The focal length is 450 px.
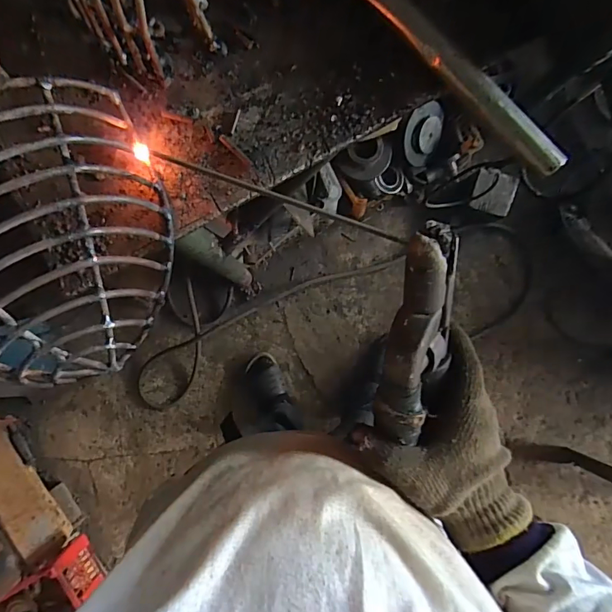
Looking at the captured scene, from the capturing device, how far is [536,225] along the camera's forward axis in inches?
46.87

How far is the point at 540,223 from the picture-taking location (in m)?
1.187

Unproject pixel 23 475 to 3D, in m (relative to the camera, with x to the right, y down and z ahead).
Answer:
(-0.744, 0.445, 1.108)

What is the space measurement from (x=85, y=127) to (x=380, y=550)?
0.379 meters

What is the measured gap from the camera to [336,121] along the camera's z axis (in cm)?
35.4

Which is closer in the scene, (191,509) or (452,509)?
(191,509)

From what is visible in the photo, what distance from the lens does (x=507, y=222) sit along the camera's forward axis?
121.8cm

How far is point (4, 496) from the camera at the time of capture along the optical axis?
101.6 centimetres

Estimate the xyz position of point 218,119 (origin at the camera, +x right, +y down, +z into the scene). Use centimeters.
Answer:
(-7.1, -14.9, 35.6)

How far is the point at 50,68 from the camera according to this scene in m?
0.355

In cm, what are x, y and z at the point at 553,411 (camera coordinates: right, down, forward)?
(66.2, 28.6, 124.8)

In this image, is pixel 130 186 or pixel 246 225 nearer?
pixel 130 186

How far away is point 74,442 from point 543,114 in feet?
4.895

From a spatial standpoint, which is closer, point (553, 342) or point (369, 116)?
point (369, 116)

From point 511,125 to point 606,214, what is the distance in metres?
1.103

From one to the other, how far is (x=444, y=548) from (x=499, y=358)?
104.3 centimetres

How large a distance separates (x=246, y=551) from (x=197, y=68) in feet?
1.156

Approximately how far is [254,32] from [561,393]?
122.0 centimetres

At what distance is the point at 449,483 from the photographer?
0.323 m

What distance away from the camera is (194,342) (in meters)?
1.233

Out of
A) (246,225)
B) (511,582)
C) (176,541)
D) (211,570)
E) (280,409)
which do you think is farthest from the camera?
(280,409)

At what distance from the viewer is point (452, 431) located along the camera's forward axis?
33.2 cm

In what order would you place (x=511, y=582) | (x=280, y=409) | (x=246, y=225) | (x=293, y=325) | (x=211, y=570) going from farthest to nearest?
(x=293, y=325) → (x=280, y=409) → (x=246, y=225) → (x=511, y=582) → (x=211, y=570)
